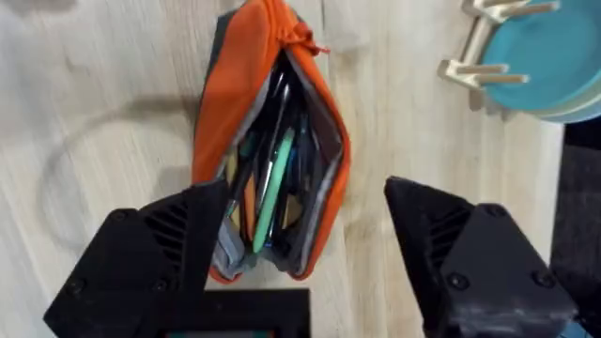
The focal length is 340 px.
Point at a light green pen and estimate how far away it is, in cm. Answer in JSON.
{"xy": [272, 188], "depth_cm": 29.3}
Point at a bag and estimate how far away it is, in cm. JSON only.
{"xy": [268, 141], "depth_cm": 28.3}
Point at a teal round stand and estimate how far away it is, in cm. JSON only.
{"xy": [544, 56], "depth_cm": 31.2}
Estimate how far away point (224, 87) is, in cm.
24.5
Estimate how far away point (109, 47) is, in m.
0.267
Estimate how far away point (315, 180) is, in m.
0.266
